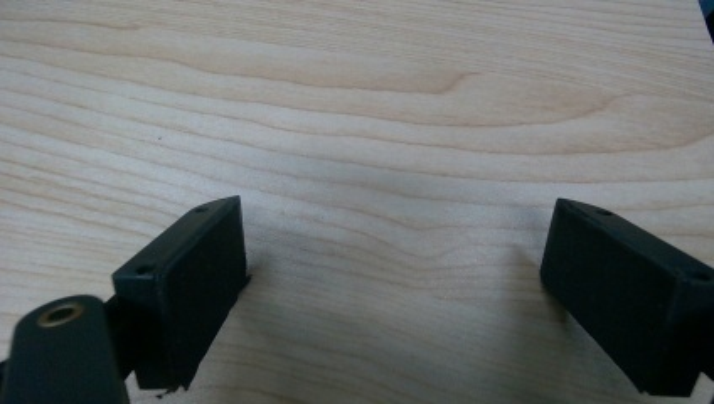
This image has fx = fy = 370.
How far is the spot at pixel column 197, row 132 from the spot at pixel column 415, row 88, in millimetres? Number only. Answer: 77
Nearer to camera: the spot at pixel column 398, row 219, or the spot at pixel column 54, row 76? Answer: spot at pixel column 398, row 219
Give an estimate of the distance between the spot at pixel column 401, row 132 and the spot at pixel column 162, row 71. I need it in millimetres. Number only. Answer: 93
